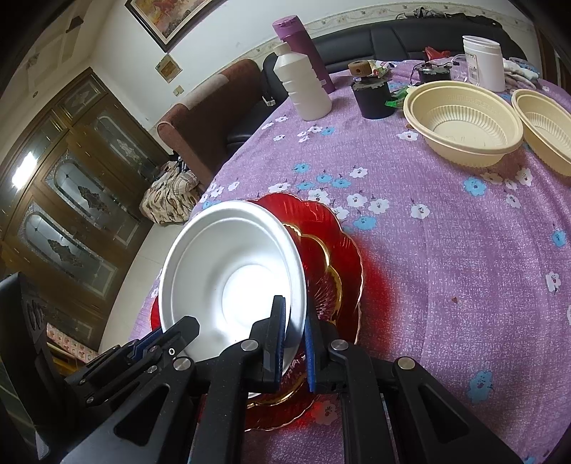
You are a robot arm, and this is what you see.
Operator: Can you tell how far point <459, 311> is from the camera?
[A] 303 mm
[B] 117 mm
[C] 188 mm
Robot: [B]
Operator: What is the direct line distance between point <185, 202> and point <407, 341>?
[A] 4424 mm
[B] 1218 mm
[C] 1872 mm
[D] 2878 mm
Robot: [C]
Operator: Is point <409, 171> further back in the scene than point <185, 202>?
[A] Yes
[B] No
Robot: [B]
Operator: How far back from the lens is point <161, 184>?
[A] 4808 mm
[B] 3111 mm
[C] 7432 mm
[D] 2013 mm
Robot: [D]
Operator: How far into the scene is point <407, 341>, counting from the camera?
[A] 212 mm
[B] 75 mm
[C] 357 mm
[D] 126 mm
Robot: [D]
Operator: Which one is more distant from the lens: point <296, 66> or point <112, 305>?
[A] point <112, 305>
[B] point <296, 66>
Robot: [A]
